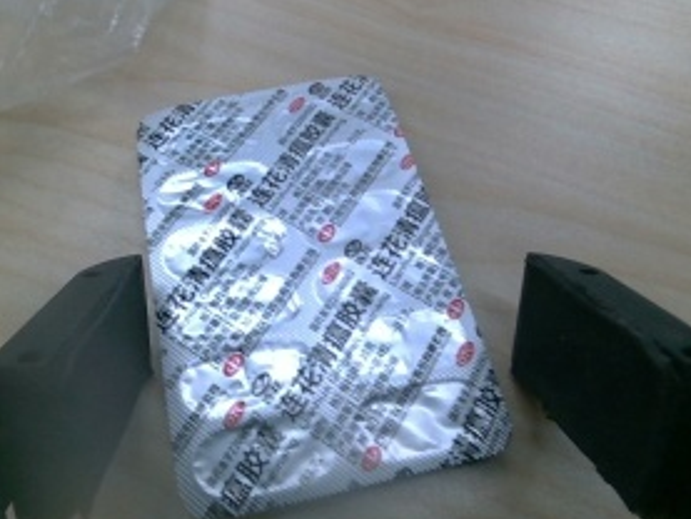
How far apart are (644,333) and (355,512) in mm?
55

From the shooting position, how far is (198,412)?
0.299ft

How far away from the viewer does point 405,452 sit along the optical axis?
92mm

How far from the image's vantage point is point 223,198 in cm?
10.9

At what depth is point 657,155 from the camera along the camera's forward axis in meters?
0.134

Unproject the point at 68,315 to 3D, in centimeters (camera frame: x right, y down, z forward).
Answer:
(-3.8, 0.8, 7.0)

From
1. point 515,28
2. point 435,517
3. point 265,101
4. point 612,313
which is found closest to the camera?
point 612,313

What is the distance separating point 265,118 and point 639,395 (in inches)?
3.43

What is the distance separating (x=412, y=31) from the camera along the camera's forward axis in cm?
14.6

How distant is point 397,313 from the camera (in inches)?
4.00

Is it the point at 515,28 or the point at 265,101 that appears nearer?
the point at 265,101

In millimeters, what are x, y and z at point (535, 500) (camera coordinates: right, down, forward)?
(33, 42, 99)

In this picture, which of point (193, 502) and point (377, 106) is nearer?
point (193, 502)

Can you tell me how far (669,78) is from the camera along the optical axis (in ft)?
0.476

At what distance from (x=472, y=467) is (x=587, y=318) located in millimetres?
38

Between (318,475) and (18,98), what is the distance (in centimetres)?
10.0

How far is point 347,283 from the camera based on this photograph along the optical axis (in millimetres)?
103
